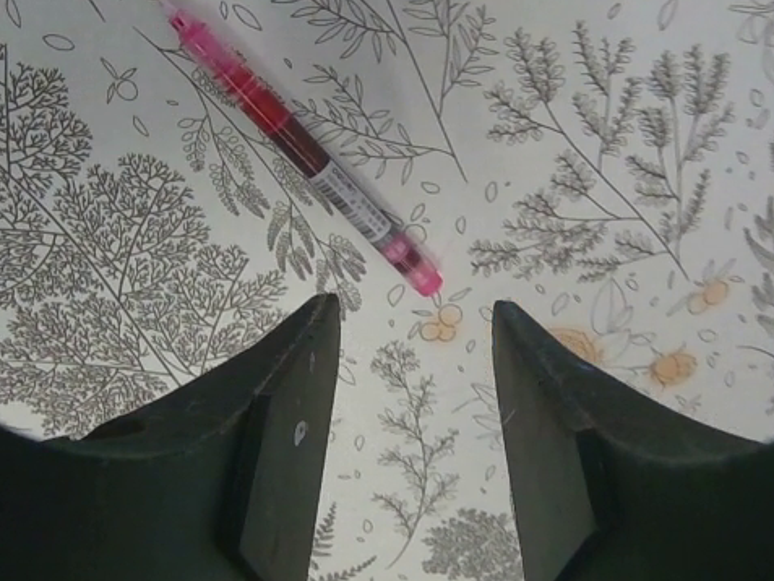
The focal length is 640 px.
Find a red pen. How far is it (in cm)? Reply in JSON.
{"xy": [216, 57], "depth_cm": 17.0}
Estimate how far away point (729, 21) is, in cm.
19.7
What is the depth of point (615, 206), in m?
0.222
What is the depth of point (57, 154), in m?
0.182
